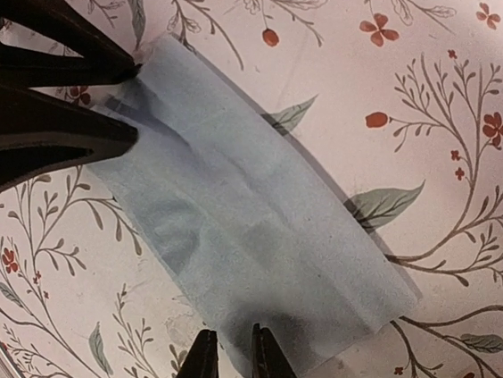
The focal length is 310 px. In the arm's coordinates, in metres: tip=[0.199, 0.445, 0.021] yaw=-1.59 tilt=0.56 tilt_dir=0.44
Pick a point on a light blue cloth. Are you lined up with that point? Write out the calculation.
Light blue cloth: at (259, 244)
Spot straight below the gripper: (233, 340)
Gap right in the image ≈ 0.006 m
Gap up in the image ≈ 0.032 m
Image right, in the arm's axes = (cos(yaw), sin(yaw)) = (cos(-1.59), sin(-1.59)) = (-0.019, -1.000)
Image up, in the arm's axes = (-sin(yaw), cos(yaw)) = (1.000, -0.019)
Move = gap right · image right + gap up · image up = 0.006 · (-0.019, -1.000) + 0.032 · (1.000, -0.019) = (0.032, -0.007) m
Goal = tip + move = (0.199, 0.445) + (0.032, -0.007) = (0.231, 0.438) m
Length of the move = √(0.032² + (-0.007)²) = 0.033 m
Lined up (within 0.02 m)? 0.033 ≥ 0.02, so no
